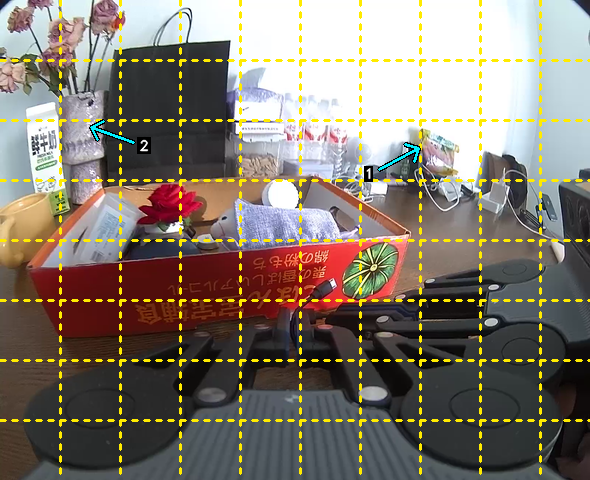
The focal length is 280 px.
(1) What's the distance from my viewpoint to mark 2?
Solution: 0.405 metres
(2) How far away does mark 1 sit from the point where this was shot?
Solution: 0.804 metres
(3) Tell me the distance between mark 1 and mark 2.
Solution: 0.915 metres
